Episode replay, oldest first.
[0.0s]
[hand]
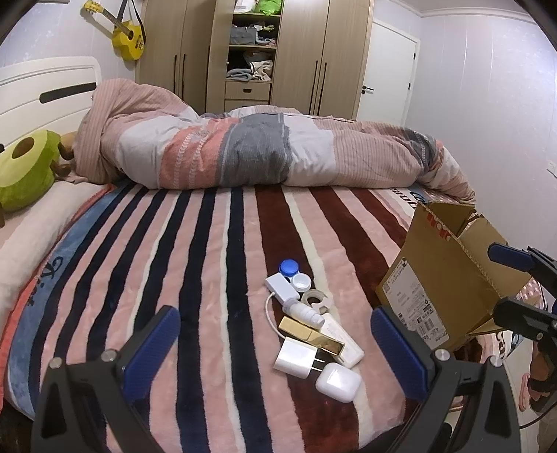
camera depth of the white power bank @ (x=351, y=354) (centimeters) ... 24.4
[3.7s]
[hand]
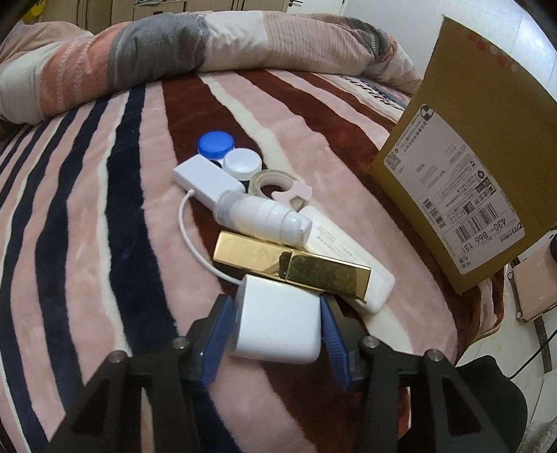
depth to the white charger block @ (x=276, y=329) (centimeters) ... 9.6
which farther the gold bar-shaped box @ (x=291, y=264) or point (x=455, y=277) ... point (x=455, y=277)
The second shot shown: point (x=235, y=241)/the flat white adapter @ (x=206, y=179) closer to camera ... point (x=235, y=241)
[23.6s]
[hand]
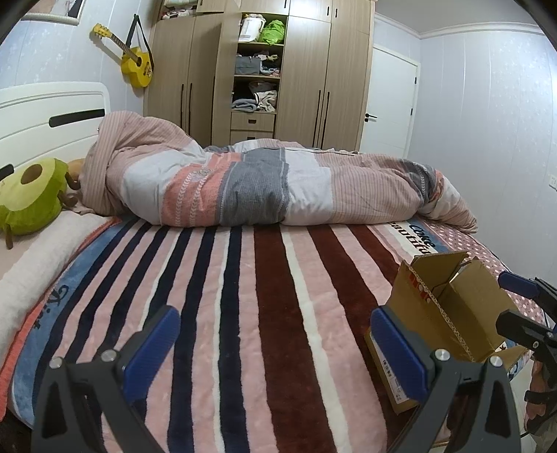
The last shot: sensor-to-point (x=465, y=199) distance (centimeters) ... 170.7
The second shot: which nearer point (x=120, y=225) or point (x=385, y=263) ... point (x=120, y=225)
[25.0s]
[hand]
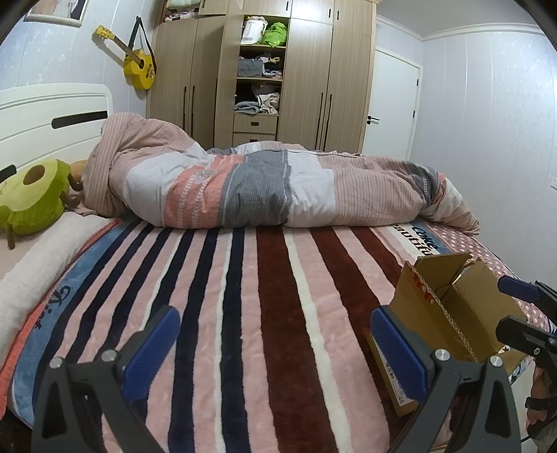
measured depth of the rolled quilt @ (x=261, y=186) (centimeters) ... 60.8
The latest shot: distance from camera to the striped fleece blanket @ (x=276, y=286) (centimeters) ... 43.2
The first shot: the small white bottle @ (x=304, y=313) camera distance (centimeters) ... 27.8
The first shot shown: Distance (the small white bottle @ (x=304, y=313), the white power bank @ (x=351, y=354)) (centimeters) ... 8.4
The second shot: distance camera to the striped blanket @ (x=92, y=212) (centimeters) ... 13.2
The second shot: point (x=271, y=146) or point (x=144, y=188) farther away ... point (x=271, y=146)
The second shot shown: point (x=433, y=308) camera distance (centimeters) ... 14.2
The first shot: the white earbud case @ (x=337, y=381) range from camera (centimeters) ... 21.2
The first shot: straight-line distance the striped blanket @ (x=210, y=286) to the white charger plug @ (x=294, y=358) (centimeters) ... 16.8
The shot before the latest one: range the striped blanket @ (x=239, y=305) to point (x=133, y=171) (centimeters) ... 48.2
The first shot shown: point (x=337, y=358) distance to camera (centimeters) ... 24.4
